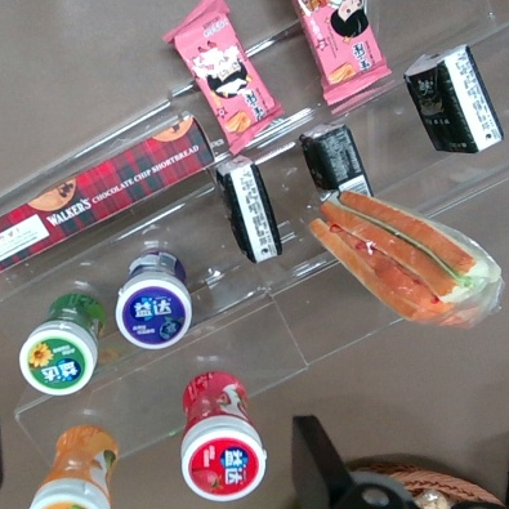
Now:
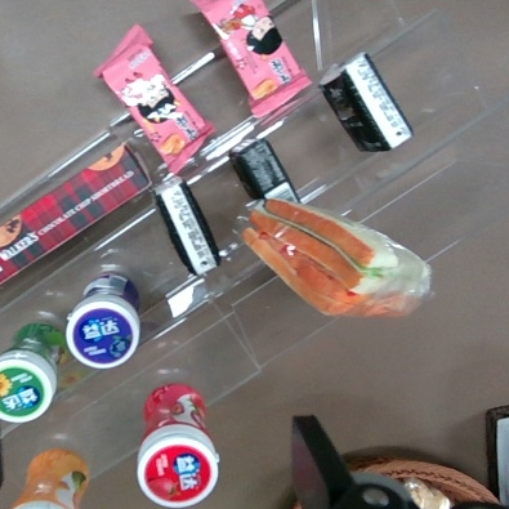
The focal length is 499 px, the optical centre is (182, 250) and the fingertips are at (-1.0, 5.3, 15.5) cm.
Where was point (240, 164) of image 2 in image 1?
[315, 150]
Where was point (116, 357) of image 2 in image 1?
[165, 339]
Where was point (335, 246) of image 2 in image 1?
[427, 249]
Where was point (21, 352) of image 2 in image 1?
[64, 323]
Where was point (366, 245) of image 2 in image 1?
[465, 252]
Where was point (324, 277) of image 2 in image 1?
[408, 280]
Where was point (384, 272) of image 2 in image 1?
[474, 282]
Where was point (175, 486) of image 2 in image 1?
[219, 479]
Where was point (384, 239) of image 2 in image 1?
[478, 247]
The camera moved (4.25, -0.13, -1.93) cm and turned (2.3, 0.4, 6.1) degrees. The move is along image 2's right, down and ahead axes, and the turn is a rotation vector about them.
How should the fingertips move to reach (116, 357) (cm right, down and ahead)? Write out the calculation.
Match in image 1: (165, 339)
Lens distortion: small
With the camera's turn undone = (165, 339) rotated by (-2.3, -0.4, -6.1) degrees = (172, 361)
Shift in x = 172 - 116 = 56 px
Pixels from centre = 172 - 182 = -10 px
Depth = (focal length * move right - pixels from centre * move ahead) / shift = (499 * 4.25 - (-10) * (-1.93)) / 56 = (2120.75 - 19.3) / 56 = 2101.45 / 56 = 37.5 cm
Right of the camera = (x - centre x) * depth / focal length = (116 - 182) * 37.5 / 499 = -5.0 cm
Down from the camera = (y - centre y) * depth / focal length = (357 - 250) * 37.5 / 499 = 8.0 cm
From the fingertips = (right, down, depth) - fingertips = (-5.0, 8.0, 37.5) - (-1.0, 5.3, 15.5) = (-4.0, 2.7, 22.0) cm
If I closed now, would that point be between the fingertips? no
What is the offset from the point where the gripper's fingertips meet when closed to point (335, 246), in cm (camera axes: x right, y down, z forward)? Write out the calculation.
Match in image 1: (427, 249)
Lens distortion: small
With the camera's turn undone = (427, 249) rotated by (-2.3, -0.4, -6.1) degrees = (422, 243)
Shift in x = 422 - 335 = 87 px
Pixels from centre = 422 - 182 = 240 px
Depth = (focal length * move right - pixels from centre * move ahead) / shift = (499 * 4.25 - 240 * (-1.93)) / 87 = (2120.75 - (-463.2)) / 87 = 2583.95 / 87 = 29.7 cm
Right of the camera = (x - centre x) * depth / focal length = (335 - 182) * 29.7 / 499 = 9.1 cm
Down from the camera = (y - centre y) * depth / focal length = (246 - 250) * 29.7 / 499 = -0.2 cm
From the fingertips = (right, down, depth) - fingertips = (9.1, -0.2, 29.7) - (-1.0, 5.3, 15.5) = (10.1, -5.5, 14.2) cm
If I closed now, would that point be between the fingertips? no
